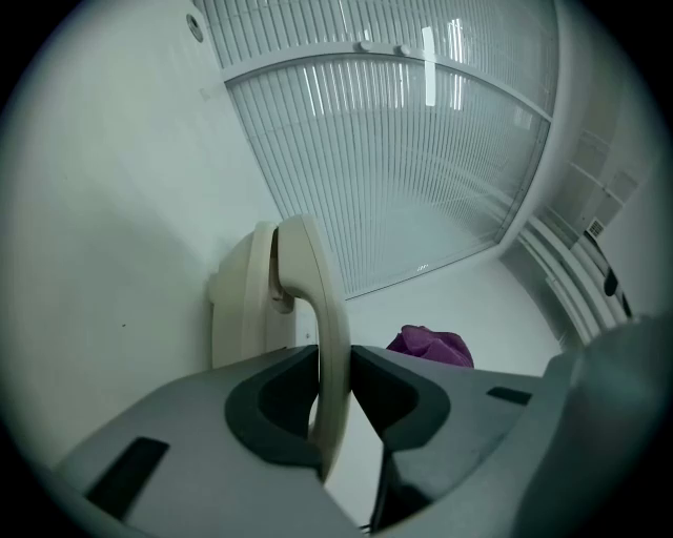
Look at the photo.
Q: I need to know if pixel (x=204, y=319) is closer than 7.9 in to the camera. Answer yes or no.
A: yes
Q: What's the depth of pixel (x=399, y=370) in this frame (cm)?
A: 6.2 cm
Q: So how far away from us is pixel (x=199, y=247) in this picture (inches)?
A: 4.9 in
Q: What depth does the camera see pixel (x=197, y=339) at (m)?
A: 0.092 m
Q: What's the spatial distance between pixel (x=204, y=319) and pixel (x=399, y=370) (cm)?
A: 14.8 cm
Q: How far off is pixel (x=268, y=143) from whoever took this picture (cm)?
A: 33.7 cm
